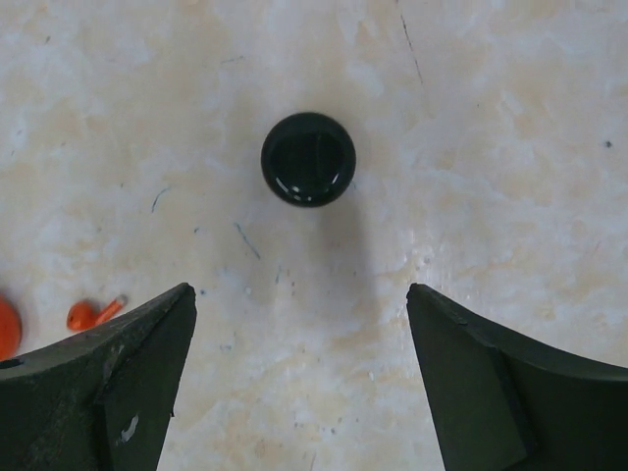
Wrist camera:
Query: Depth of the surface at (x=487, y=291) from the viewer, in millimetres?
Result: I'd say 212 millimetres.
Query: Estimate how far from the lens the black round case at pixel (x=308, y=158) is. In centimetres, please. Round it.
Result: The depth is 19 centimetres.
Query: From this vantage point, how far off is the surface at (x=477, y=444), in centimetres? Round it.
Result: That's 9 centimetres.
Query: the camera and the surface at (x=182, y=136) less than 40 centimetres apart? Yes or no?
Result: Yes.
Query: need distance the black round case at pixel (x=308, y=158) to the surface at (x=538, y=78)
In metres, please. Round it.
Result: Best guess: 0.13 metres.
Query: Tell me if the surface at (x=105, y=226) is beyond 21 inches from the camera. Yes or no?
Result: No.
